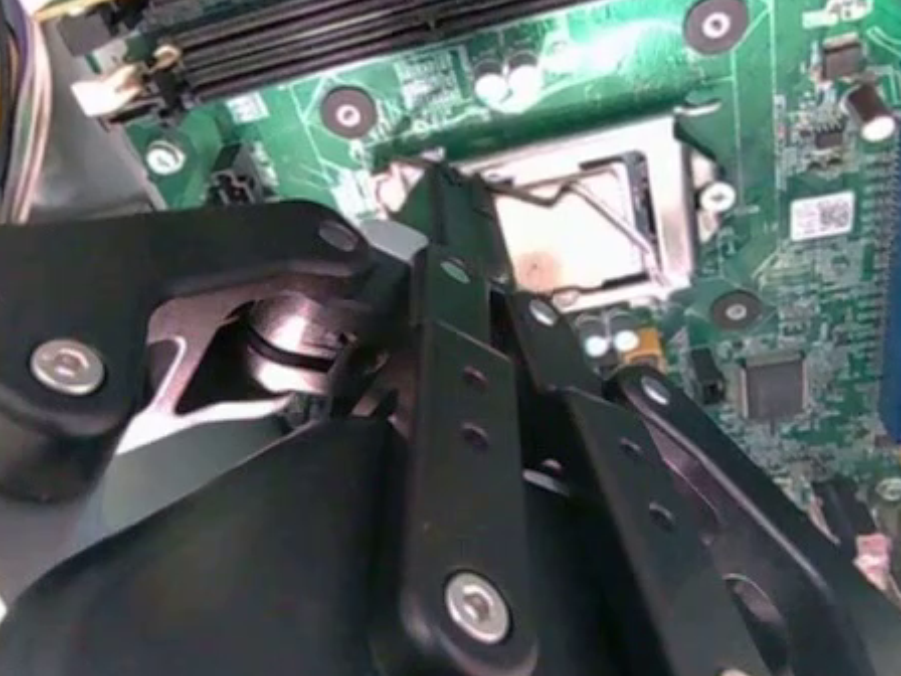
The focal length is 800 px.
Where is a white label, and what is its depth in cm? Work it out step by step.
Pixel: (827, 216)
Endpoints: (790, 221), (854, 211)
Span in pixels = sqrt((854 - 790)^2 + (221 - 211)^2) = 65 px
Real span: about 1.4 cm
Distance from the camera = focal length * real span / span in pixels = 800 * 1.4 / 65 = 17.2 cm
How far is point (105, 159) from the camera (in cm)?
19.6
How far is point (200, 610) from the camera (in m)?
0.060
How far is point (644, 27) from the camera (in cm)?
15.6
